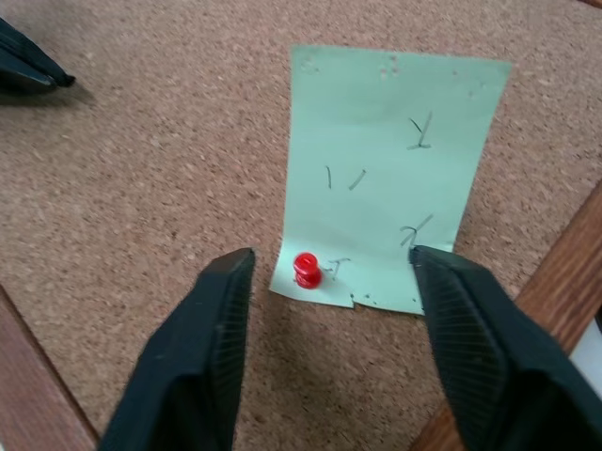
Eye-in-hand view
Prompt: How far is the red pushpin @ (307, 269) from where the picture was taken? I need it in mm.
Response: 104 millimetres

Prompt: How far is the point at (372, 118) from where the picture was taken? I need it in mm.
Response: 97 millimetres

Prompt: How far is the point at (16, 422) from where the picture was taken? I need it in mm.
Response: 96 millimetres

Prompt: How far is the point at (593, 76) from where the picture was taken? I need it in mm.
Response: 150 millimetres

